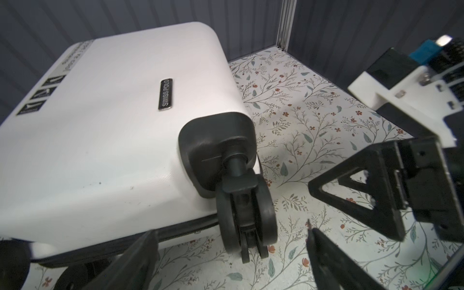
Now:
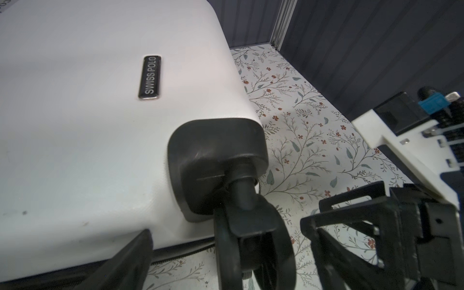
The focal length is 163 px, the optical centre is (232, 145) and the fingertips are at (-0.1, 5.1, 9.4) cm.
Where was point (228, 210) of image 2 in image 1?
[223, 179]
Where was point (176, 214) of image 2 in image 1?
[189, 187]
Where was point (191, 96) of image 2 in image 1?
[194, 103]
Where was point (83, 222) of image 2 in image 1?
[130, 186]
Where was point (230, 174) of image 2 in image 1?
[225, 154]
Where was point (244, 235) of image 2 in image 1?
[231, 191]
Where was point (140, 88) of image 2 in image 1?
[159, 103]
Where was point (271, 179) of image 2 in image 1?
[284, 170]
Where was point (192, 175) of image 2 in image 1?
[198, 158]
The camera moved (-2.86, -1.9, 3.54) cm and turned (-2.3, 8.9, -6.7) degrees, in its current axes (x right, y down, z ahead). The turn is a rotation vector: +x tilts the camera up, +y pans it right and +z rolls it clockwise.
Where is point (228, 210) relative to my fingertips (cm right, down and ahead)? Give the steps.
Match in image 1: (223, 179)
Lens distortion: small
Corrected for the turn = (223, 179) rotated by (2.3, -8.9, 6.7) degrees = (194, 170)
Disparity in y = 170 − 210 = -40 px
Pixels from centre = 170 − 145 = 25 px
Depth = (focal length × move down − pixels from centre × move ahead) ÷ disparity = (163 × (-1.9) − 25 × 3.54) ÷ (-40) = (-309.7 − 88.5) ÷ (-40) = -398.2 ÷ (-40) = 10.0 cm
Right of the camera ≈ -0.2 cm
Down from the camera ≈ 3.7 cm
Offset = (right, down, depth) − fingertips = (-0.2, 3.7, 10.0) − (-0.1, 5.1, 9.4) = (-0.1, -1.4, 0.6) cm
Between the fingers? maybe
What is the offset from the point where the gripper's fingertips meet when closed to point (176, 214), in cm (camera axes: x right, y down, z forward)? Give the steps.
Match in image 1: (189, 187)
Lens distortion: small
Corrected for the turn = (189, 187) rotated by (2.3, -8.9, 6.7) degrees = (157, 175)
Disparity in y = 175 − 214 = -39 px
Pixels from centre = 175 − 145 = 30 px
Depth = (focal length × move down − pixels from centre × move ahead) ÷ disparity = (163 × (-1.9) − 30 × 3.54) ÷ (-39) = (-309.7 − 106.2) ÷ (-39) = -415.9 ÷ (-39) = 10.7 cm
Right of the camera ≈ -3.7 cm
Down from the camera ≈ 4.3 cm
Offset = (right, down, depth) − fingertips = (-3.7, 4.3, 10.7) − (-0.1, 5.1, 9.4) = (-3.6, -0.8, 1.3) cm
Between the fingers? no
